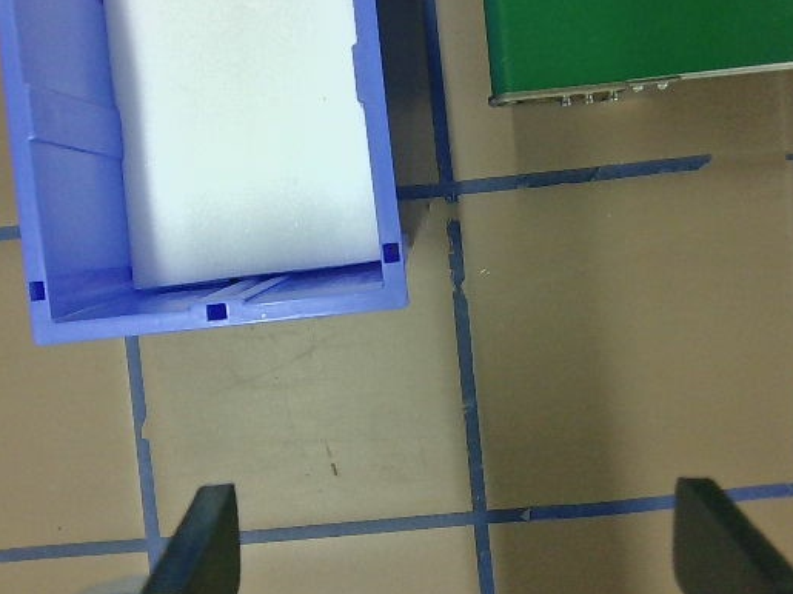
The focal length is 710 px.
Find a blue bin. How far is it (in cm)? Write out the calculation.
Pixel: (63, 122)
Endpoints: (7, 111), (381, 73)
Apparent span = sqrt((381 - 7)^2 + (111 - 73)^2) = 376 px
Actual span: about 20.3 cm
Distance = focal length * actual span / apparent span = 710 * 20.3 / 376 = 38.3 cm
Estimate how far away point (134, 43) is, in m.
0.485
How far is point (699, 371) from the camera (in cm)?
50.6
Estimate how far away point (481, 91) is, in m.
0.502
